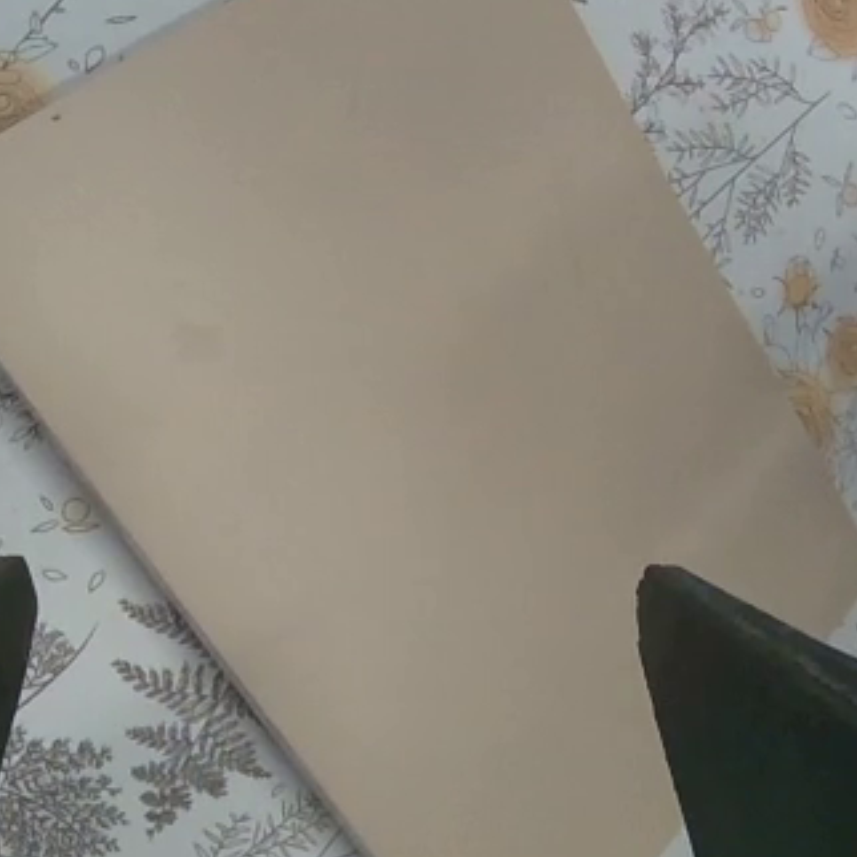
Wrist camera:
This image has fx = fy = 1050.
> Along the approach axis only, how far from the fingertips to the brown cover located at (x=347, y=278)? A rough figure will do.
Roughly 17 cm.
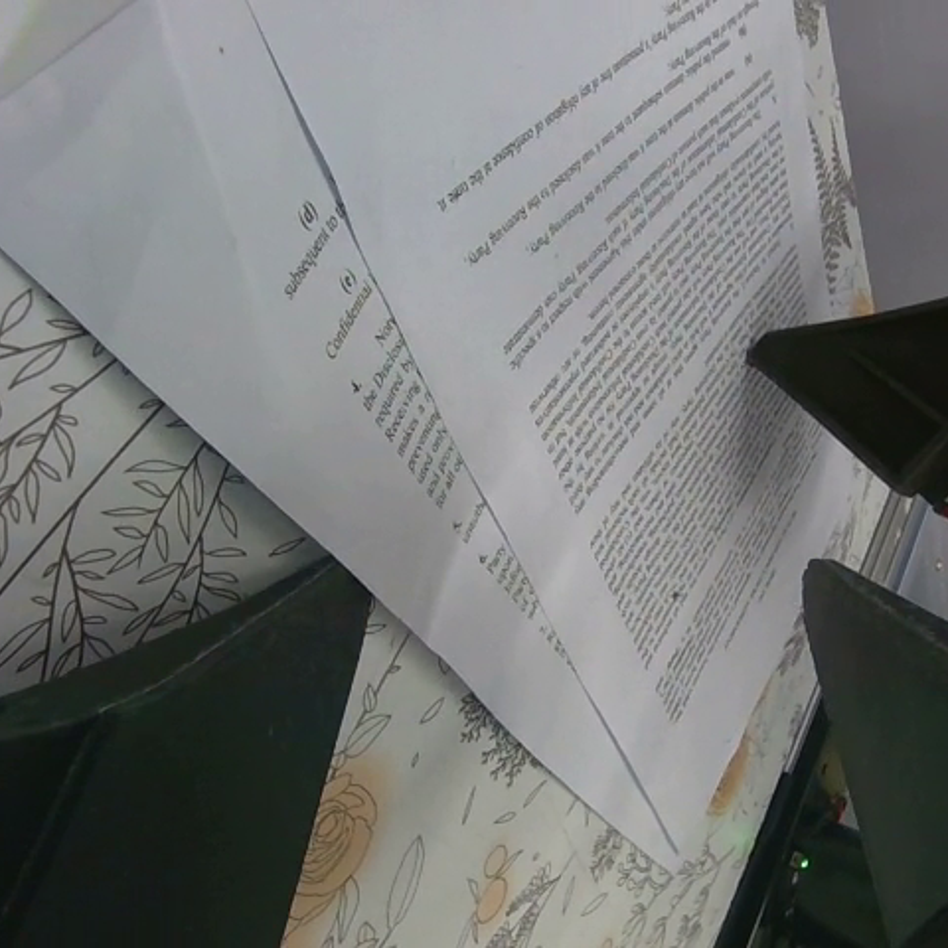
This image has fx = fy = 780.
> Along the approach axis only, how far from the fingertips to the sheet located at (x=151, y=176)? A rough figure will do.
Roughly 2 cm.
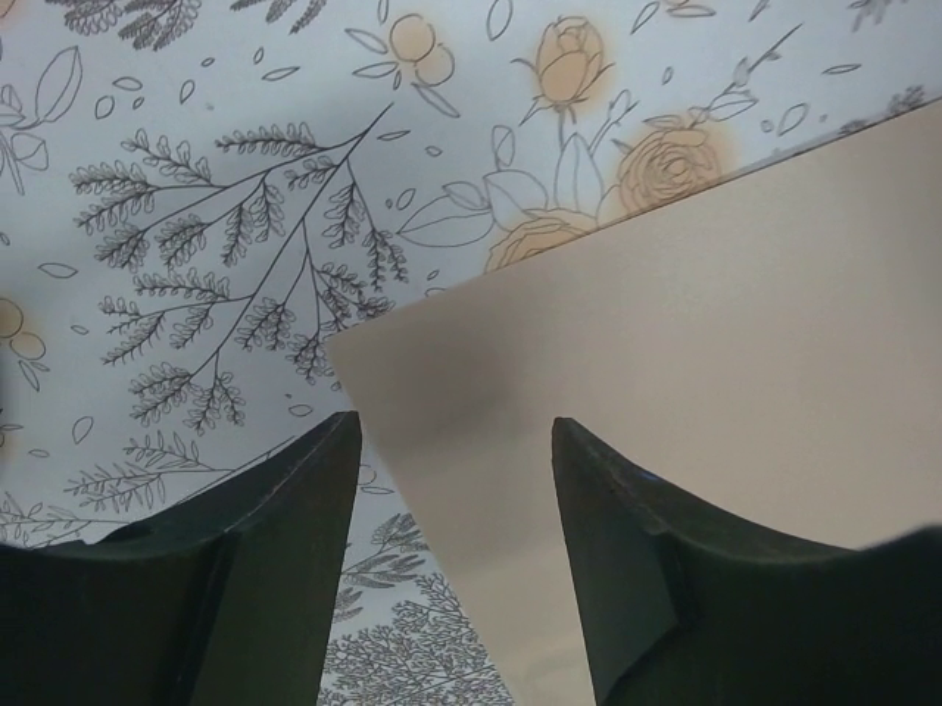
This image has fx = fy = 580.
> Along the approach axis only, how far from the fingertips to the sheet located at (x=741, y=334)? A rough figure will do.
Roughly 3 cm.
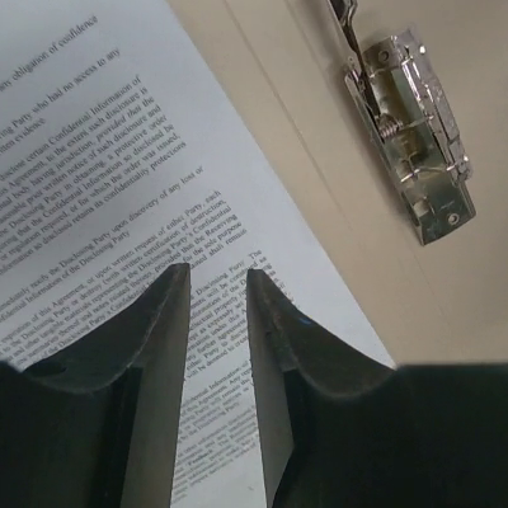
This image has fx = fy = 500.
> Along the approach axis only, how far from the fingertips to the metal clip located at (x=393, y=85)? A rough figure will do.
Roughly 8 cm.
